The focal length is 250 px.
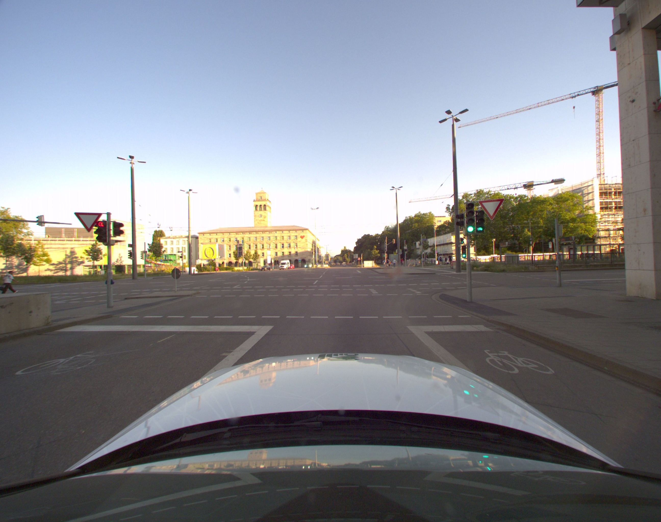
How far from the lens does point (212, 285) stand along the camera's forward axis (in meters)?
19.4

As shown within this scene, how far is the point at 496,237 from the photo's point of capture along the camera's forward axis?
7368 centimetres

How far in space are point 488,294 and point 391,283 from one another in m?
6.47

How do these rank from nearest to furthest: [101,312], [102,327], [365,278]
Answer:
1. [102,327]
2. [101,312]
3. [365,278]

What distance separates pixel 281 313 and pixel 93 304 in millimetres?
10163

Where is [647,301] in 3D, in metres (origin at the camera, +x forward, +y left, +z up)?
(8.06, -10.16, -1.34)

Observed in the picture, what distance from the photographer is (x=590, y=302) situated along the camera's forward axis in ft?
26.7

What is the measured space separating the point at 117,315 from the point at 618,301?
1620 cm

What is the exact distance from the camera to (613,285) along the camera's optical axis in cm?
1273

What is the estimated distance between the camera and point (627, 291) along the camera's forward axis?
907 centimetres

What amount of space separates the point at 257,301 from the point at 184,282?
17.3m

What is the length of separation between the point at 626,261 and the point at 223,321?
46.2ft

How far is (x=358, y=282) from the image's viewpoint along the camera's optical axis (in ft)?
59.6

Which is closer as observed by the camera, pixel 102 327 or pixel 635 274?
pixel 102 327

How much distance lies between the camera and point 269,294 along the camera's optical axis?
1264 cm

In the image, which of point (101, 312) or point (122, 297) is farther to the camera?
point (122, 297)

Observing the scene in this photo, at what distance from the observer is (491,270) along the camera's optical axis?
2444cm

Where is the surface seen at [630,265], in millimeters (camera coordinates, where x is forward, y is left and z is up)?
(8983, -10737, -233)

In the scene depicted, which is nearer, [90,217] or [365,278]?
[90,217]

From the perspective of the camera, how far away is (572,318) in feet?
20.8

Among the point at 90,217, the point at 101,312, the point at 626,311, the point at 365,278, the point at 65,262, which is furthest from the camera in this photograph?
the point at 65,262

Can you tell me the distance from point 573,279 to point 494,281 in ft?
16.8

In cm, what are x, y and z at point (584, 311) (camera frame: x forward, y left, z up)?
(714, -719, -147)
